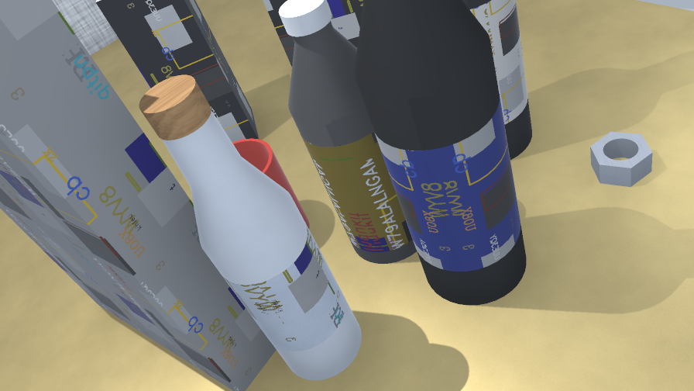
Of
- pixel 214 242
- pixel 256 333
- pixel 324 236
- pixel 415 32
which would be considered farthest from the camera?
pixel 324 236

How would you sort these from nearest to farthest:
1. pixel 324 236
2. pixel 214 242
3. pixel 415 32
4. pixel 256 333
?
1. pixel 415 32
2. pixel 214 242
3. pixel 256 333
4. pixel 324 236

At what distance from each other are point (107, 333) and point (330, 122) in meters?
0.293

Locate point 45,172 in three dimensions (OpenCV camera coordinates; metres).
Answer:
(-0.143, -0.011, 0.283)

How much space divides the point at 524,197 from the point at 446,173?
169mm

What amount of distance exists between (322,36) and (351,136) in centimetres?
6.5

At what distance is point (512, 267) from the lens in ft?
1.347

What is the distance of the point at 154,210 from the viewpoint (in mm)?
336

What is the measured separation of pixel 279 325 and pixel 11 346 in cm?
32.0

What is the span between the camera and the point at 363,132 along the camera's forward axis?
38.9 cm

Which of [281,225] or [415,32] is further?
[281,225]

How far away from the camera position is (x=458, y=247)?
382 millimetres

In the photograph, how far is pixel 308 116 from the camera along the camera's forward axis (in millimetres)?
384

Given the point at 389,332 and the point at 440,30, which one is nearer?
the point at 440,30

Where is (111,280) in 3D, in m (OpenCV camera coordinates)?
(-0.157, 0.056, 0.396)

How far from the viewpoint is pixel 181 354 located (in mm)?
460

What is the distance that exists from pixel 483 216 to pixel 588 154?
0.178 m

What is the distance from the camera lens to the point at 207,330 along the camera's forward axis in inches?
15.33

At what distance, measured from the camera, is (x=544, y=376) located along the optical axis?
1.225 ft

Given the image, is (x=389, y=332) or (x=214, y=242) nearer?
(x=214, y=242)

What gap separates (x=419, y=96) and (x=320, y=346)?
18.5cm

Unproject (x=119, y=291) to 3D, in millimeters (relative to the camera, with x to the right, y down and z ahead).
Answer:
(-156, 66, 409)

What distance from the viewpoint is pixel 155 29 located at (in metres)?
0.550
